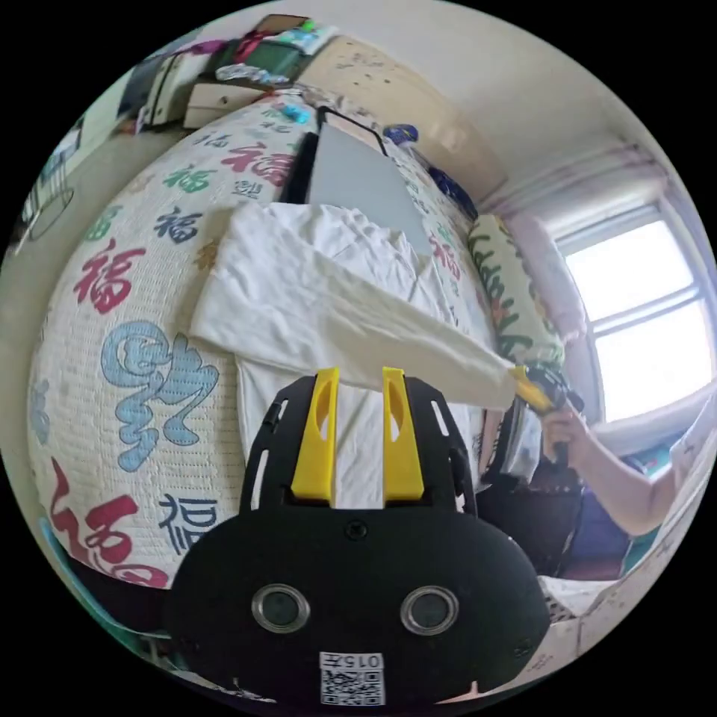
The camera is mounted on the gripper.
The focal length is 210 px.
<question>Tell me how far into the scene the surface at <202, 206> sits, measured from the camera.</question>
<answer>21.9 centimetres, roughly.</answer>
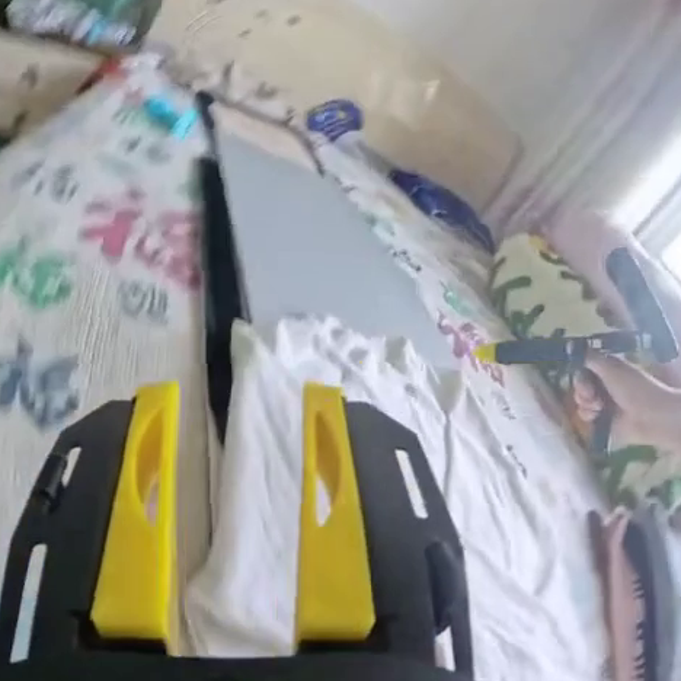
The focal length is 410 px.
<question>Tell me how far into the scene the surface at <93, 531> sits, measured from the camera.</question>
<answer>6.3 centimetres, roughly.</answer>
